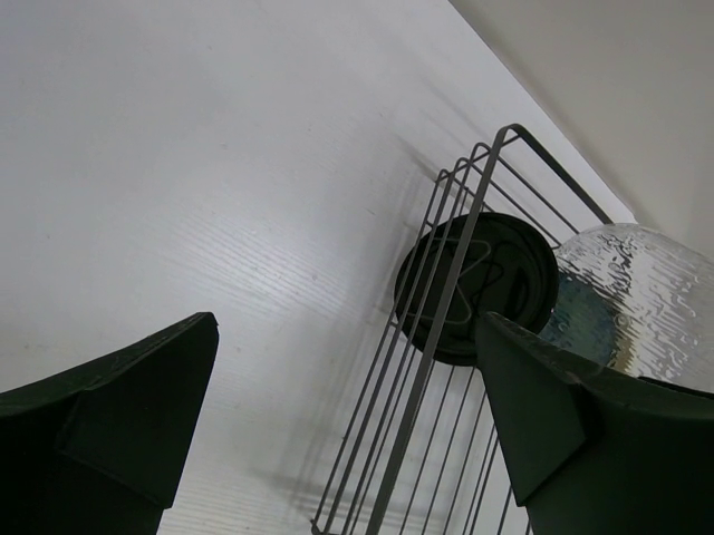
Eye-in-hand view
the dish rack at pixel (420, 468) forward separation from the gripper tips along the approach axis = 47 millimeters.
jaw tip to the black plate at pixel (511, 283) distance = 268 millimeters.
the dish rack L-R distance from jaws = Right: 69 millimeters.
